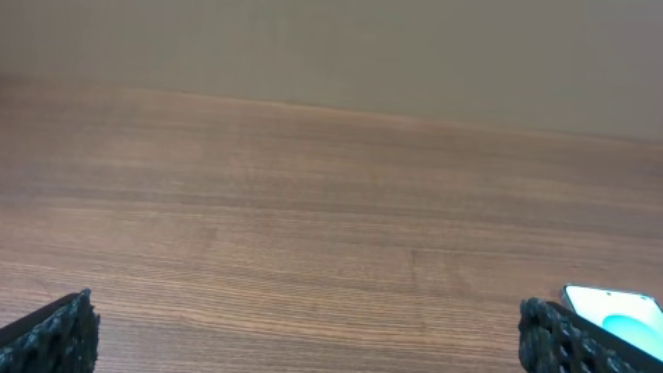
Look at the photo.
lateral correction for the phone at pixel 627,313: right: 22.7 centimeters
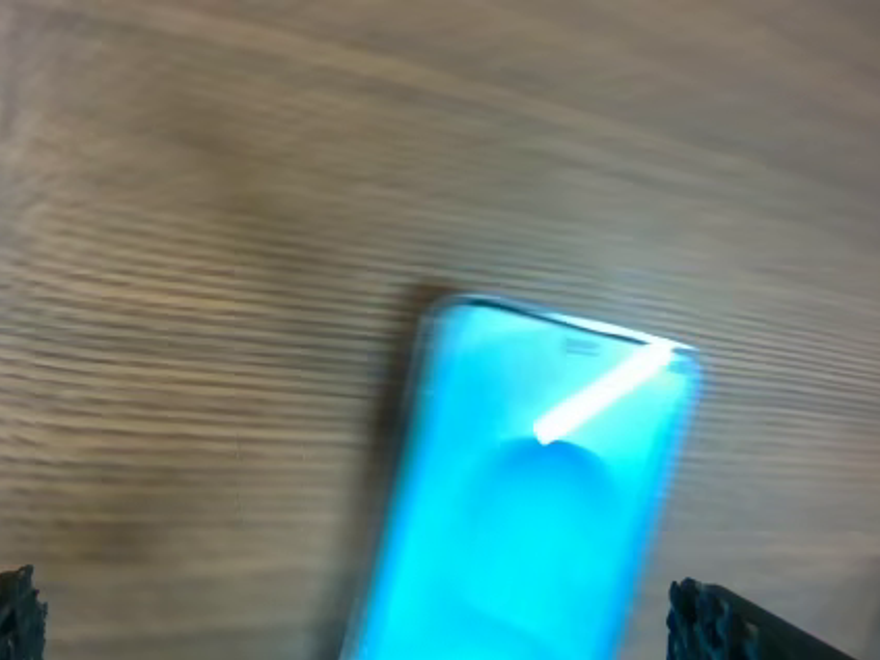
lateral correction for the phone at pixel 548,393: right: 3.9 centimeters
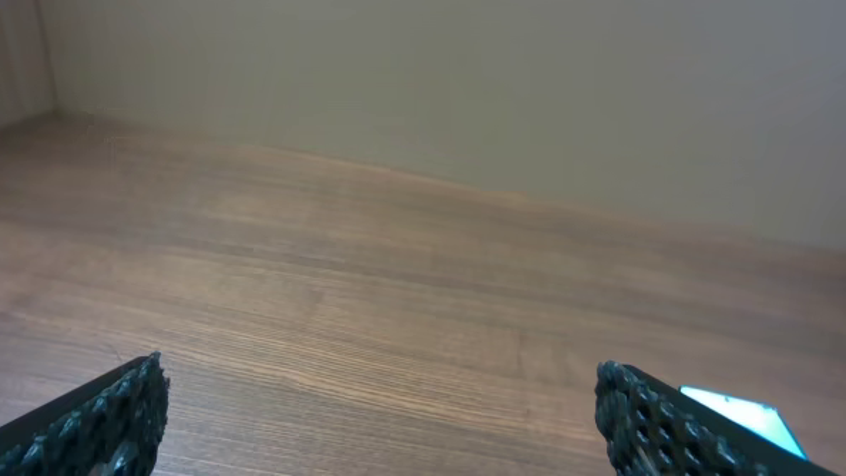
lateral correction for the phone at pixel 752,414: right: 25.7 centimeters
